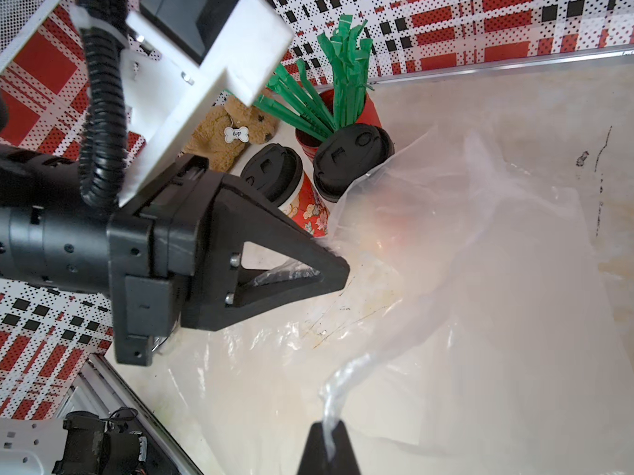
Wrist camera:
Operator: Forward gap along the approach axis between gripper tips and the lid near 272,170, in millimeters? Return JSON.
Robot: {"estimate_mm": 312}
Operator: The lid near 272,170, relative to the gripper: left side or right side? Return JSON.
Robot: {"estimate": "left"}
